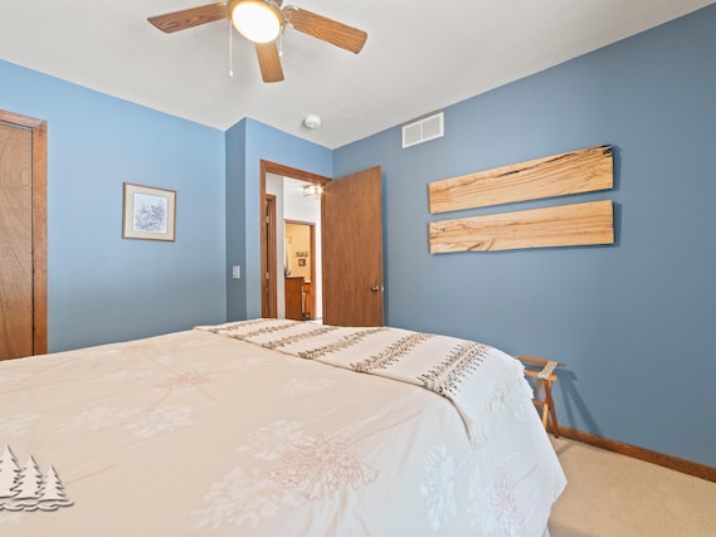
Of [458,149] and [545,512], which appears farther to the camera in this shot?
[458,149]

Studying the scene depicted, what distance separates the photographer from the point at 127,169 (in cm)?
250

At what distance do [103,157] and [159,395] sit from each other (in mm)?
2401

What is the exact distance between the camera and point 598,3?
1695 millimetres

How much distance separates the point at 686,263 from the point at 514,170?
3.62ft

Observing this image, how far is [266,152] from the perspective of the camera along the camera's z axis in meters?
2.97

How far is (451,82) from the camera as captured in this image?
2.37 metres

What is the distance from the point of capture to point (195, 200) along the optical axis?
2885mm

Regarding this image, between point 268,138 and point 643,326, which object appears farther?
point 268,138

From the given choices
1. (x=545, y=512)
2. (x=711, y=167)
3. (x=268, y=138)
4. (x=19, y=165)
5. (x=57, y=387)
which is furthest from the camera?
(x=268, y=138)

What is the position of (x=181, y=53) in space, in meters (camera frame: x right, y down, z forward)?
(-1.12, -1.37, 2.01)

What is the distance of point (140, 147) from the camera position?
8.43 ft

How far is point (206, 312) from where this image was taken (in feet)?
9.70

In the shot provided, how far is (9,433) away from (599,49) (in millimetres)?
3147

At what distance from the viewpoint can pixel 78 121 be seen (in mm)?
2286

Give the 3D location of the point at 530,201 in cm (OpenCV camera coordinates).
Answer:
(121, -47, 228)

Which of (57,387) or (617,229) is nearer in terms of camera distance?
(57,387)

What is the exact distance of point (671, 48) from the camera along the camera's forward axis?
1839 millimetres

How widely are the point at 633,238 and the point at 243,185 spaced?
2.87m

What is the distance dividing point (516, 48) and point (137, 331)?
341 centimetres

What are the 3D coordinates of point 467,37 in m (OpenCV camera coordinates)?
(0.65, -1.38, 1.92)

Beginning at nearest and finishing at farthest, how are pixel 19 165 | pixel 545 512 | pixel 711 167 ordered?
1. pixel 545 512
2. pixel 711 167
3. pixel 19 165

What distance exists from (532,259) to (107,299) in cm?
316
